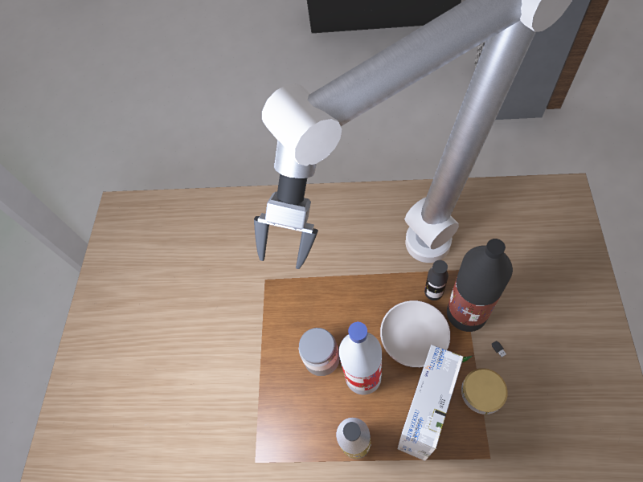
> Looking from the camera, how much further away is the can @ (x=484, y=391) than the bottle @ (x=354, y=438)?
13.7cm
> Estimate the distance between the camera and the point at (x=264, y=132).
254.0cm
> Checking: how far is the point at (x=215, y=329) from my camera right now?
113.5cm
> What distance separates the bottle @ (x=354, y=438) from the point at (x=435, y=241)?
44.7cm
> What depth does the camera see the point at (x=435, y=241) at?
106.8cm
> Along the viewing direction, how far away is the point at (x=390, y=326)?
107.8cm
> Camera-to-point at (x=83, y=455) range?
103.2cm
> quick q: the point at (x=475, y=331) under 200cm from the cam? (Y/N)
Y
